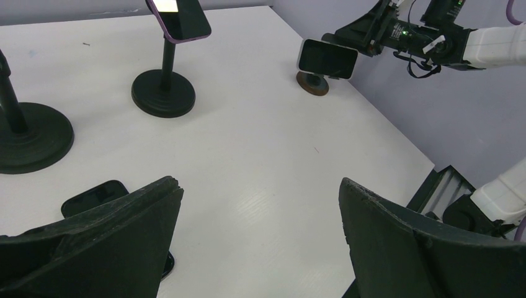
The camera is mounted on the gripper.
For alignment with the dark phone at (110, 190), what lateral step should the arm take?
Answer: Left: 20.8 cm.
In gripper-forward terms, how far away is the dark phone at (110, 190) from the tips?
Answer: ~10.4 cm.
